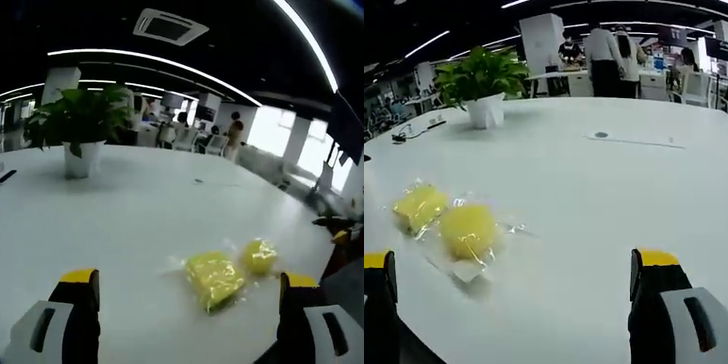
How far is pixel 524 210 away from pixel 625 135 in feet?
1.272

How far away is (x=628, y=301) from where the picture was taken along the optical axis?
17.8cm

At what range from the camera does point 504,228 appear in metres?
0.295

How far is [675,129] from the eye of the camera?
21.46 inches

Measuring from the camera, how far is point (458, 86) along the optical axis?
0.621 m

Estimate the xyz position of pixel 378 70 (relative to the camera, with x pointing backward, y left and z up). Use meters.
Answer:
(-3.687, 4.979, 3.391)

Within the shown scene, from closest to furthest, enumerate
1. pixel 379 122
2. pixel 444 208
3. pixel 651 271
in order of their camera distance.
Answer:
pixel 651 271, pixel 444 208, pixel 379 122

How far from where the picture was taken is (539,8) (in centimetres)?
377.2

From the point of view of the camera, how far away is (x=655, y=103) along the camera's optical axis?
837 mm

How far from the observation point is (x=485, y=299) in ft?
0.642

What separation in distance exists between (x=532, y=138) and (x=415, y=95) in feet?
21.126

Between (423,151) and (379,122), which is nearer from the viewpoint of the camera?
(423,151)

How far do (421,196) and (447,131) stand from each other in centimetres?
60.0

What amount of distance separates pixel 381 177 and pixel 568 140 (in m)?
0.616

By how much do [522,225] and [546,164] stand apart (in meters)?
0.187

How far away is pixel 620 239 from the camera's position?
255 mm

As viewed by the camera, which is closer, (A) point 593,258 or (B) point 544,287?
(B) point 544,287

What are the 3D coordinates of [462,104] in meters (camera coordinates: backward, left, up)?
(-0.677, 0.317, 0.301)

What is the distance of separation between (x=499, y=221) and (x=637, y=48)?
276.4cm

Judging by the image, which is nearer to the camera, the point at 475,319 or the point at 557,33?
the point at 475,319

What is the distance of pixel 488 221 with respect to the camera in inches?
10.00

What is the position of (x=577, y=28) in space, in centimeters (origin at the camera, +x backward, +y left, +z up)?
(-490.4, -124.0, 479.1)

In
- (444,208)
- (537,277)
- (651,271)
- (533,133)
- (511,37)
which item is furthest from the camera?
(511,37)
